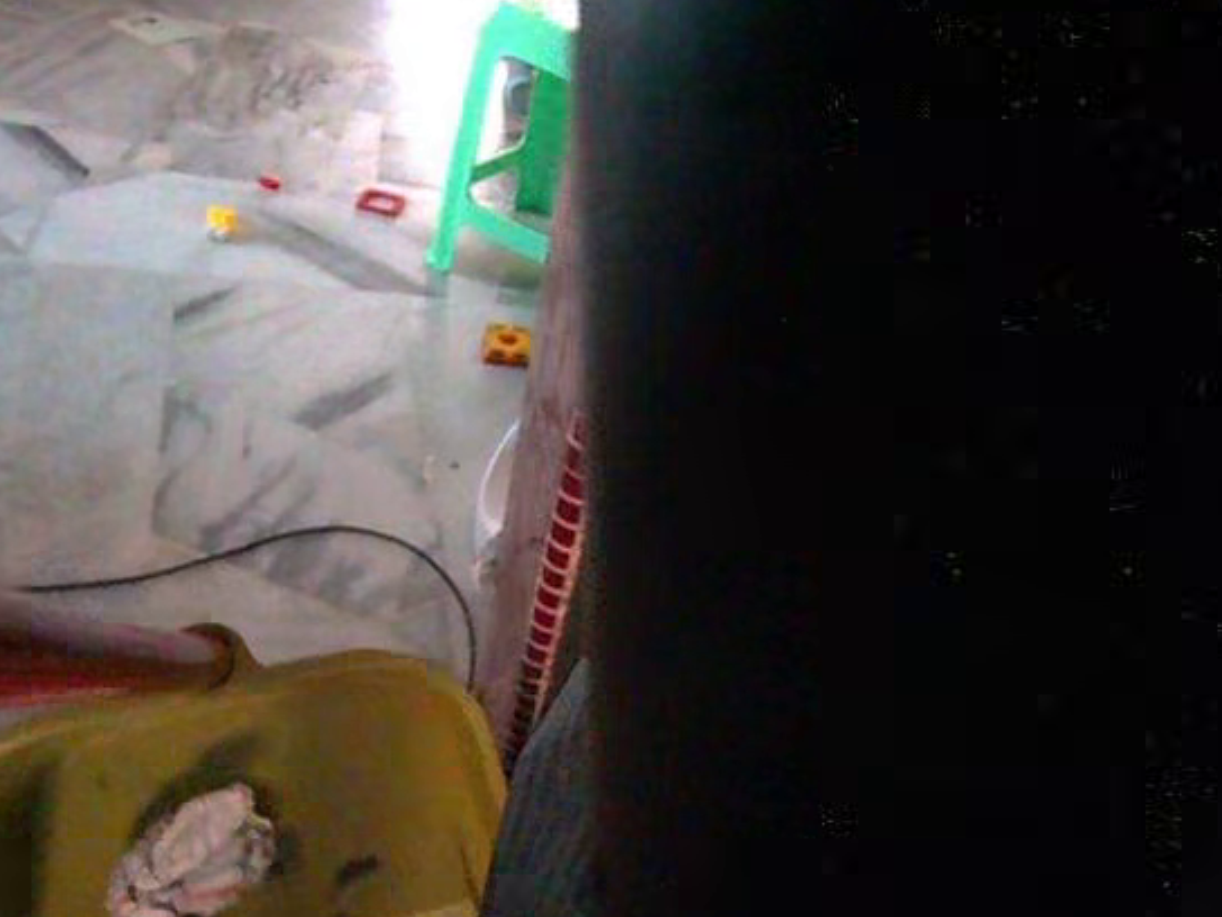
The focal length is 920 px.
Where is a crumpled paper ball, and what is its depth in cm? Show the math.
Location: (192, 859)
Edges: (149, 827), (237, 900)
Span in pixels = √((237 - 149)² + (900 - 827)²) = 114 px
Actual span ≈ 7.3 cm
Distance = focal length × actual span / span in pixels = 920 × 7.3 / 114 = 58.9 cm
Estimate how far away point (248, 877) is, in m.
0.588
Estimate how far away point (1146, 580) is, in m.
0.060
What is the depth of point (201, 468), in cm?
103.0
